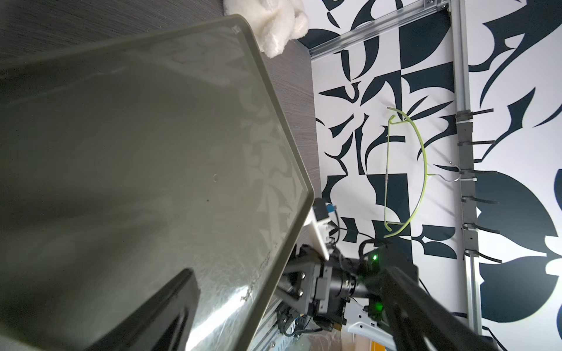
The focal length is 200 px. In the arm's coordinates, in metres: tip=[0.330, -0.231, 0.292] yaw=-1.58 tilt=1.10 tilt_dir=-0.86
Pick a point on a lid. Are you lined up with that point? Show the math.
Lid: at (152, 152)
Spot straight below the gripper: (207, 259)
Offset right in the picture ≈ -0.039 m
Offset up in the picture ≈ 0.061 m
Picture right, in the arm's axes = (cos(yaw), sin(yaw)) = (cos(-1.58), sin(-1.58)) = (-0.009, -1.000)
Picture up, in the arm's axes = (-sin(yaw), cos(yaw)) = (1.000, -0.009)
Move = offset right × picture right + offset up × picture up = -0.039 × (-0.009, -1.000) + 0.061 × (1.000, -0.009) = (0.061, 0.038) m
Target = tip + move = (0.330, -0.231) + (0.061, 0.038) = (0.391, -0.193) m
Length of the move = √(0.061² + 0.038²) = 0.072 m
Lined up (within 0.02 m)? 0.072 ≥ 0.02, so no
